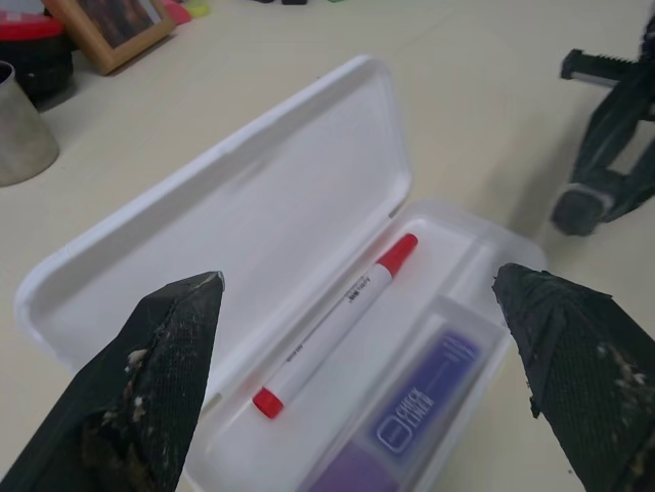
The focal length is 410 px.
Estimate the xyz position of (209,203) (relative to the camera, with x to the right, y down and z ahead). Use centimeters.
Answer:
(-4.6, -1.7, 15.8)

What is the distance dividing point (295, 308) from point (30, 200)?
0.26 metres

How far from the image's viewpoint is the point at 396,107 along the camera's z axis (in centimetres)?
22.9

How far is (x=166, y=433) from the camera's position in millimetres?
67

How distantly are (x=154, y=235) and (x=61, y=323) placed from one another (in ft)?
0.13

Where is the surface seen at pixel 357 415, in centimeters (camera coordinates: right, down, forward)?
(1.4, 7.6, 18.4)

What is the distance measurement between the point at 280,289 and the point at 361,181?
0.08 meters

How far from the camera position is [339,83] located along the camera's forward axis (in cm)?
19.3

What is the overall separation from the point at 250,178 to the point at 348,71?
0.244 ft

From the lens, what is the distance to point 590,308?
0.07 m

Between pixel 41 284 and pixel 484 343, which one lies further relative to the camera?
pixel 484 343

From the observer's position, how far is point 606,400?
2.49 inches

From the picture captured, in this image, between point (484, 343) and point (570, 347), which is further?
point (484, 343)

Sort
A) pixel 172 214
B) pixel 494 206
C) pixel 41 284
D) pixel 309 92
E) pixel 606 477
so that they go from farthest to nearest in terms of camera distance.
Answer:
pixel 494 206
pixel 309 92
pixel 172 214
pixel 41 284
pixel 606 477

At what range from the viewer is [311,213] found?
0.668ft

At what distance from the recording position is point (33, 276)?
0.12 meters

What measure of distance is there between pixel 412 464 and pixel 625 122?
0.548 ft

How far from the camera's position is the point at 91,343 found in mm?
137

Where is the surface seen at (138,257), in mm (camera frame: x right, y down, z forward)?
(-66, 3, 142)

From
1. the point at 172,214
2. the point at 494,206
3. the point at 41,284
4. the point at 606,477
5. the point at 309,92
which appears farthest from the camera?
the point at 494,206

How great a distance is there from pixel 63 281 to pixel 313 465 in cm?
12.2

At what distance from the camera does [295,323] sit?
206mm

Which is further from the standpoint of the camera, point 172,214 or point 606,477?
point 172,214
